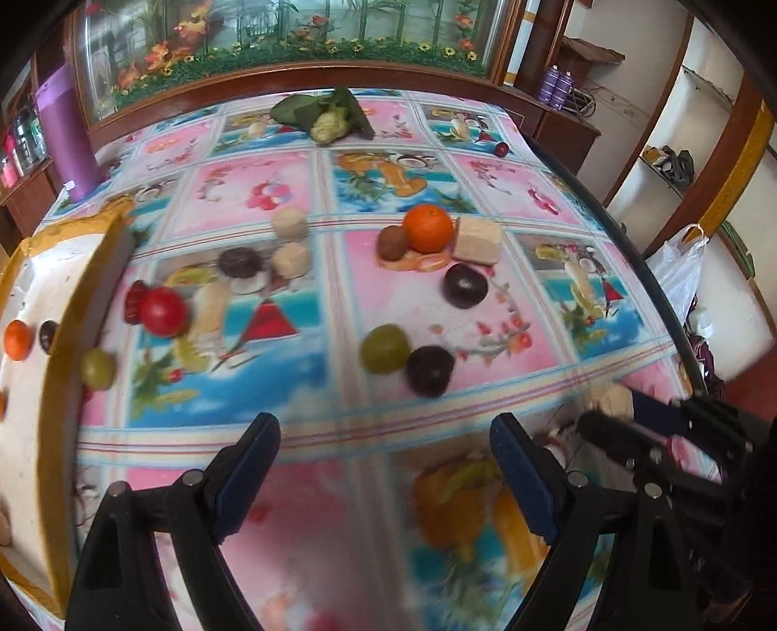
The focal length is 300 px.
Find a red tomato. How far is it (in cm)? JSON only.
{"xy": [163, 309], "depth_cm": 13.1}
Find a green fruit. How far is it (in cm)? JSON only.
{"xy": [384, 351], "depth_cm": 14.2}
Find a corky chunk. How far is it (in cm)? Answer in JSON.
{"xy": [479, 235], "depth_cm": 18.3}
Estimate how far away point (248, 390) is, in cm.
13.9
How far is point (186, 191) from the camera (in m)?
0.219
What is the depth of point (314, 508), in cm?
11.5
